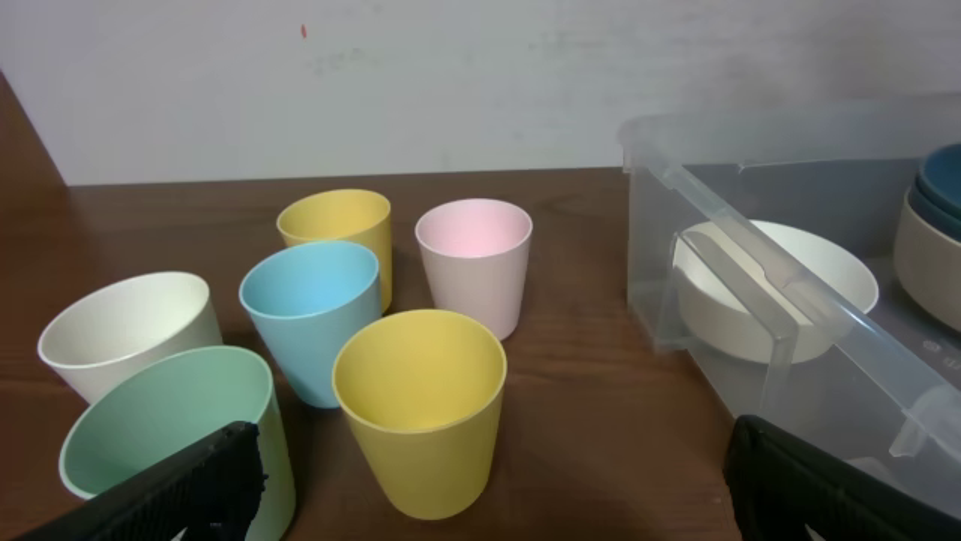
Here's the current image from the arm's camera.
Looking from the camera, where would a wedge on the yellow cup at [422, 362] stop it from drifting sideways into the green cup at [204, 389], left or right? Answer: Left
Pushing the yellow cup at [422, 362] over toward the green cup at [204, 389]: left or right, camera view? Answer: Left
